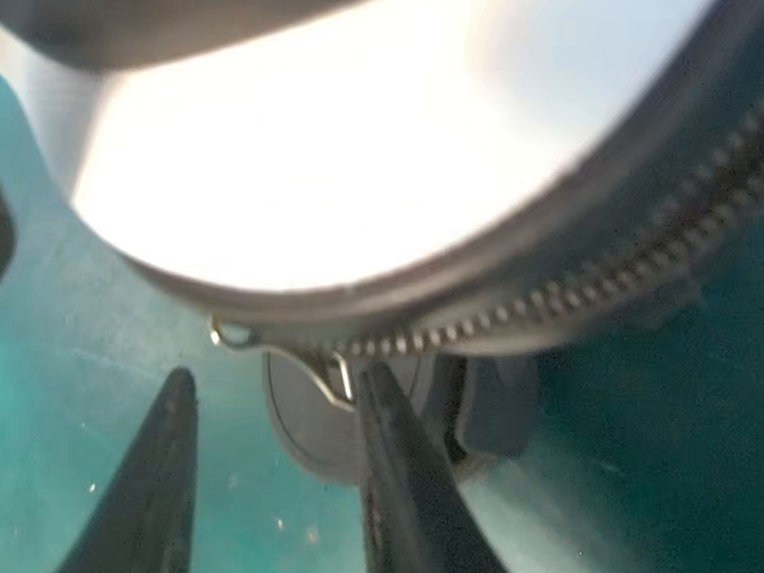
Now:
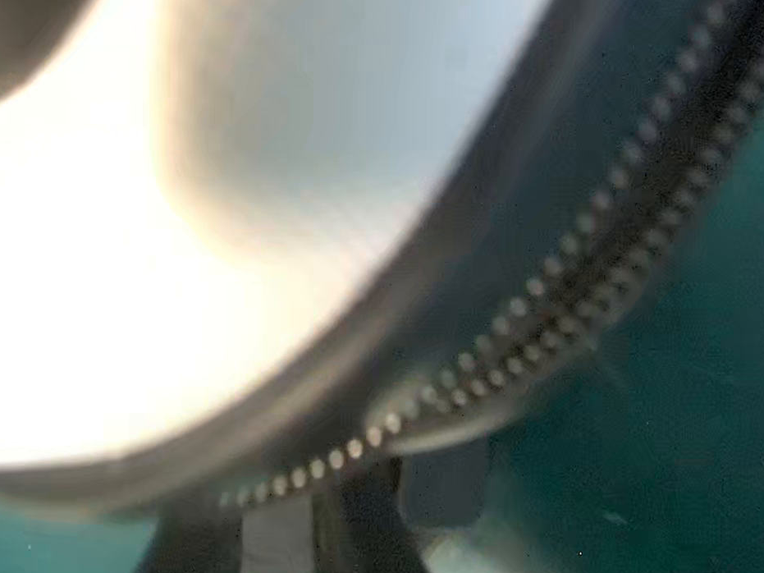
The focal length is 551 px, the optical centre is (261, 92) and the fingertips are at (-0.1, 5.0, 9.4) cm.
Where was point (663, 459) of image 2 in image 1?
[662, 424]
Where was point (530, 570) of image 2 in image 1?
[529, 502]
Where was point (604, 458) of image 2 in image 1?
[609, 416]
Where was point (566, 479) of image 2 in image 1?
[577, 425]
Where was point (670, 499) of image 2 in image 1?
[662, 459]
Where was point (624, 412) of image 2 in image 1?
[634, 379]
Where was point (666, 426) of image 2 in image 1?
[670, 396]
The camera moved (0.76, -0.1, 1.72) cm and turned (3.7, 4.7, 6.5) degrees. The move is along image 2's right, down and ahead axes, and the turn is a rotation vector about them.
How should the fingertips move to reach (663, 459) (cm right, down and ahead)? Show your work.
Match in image 1: (662, 424)
Lens distortion: small
With the camera's turn undone = (662, 424) rotated by (-3.7, -4.7, -6.5) degrees = (645, 408)
Parallax in y = 408 - 459 = -51 px
Pixels from centre = 408 - 92 = 316 px
Depth = (focal length * move down - pixels from centre * move ahead) / parallax = (551 * (-0.1) - 316 * 1.72) / (-51) = (-55.1 - 543.52) / (-51) = -598.62 / (-51) = 11.7 cm
Right of the camera ≈ 8.5 cm
Down from the camera ≈ 7.3 cm
From the fingertips = (right, down, depth) - fingertips = (8.5, 7.3, 11.7) - (-0.1, 5.0, 9.4) = (8.6, 2.3, 2.3) cm
If I closed now, would that point be between the fingertips? no
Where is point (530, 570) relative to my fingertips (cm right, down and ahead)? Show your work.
Match in image 1: (529, 502)
Lens distortion: small
With the camera's turn undone = (529, 502) rotated by (-3.7, -4.7, -6.5) degrees = (533, 510)
Parallax in y = 510 - 570 = -60 px
Pixels from centre = 510 - 92 = 418 px
Depth = (focal length * move down - pixels from centre * move ahead) / parallax = (551 * (-0.1) - 418 * 1.72) / (-60) = (-55.1 - 718.96) / (-60) = -774.06 / (-60) = 12.9 cm
Right of the camera ≈ 6.3 cm
Down from the camera ≈ 10.5 cm
From the fingertips = (right, down, depth) - fingertips = (6.3, 10.5, 12.9) - (-0.1, 5.0, 9.4) = (6.4, 5.5, 3.5) cm
If I closed now, would that point be between the fingertips? no
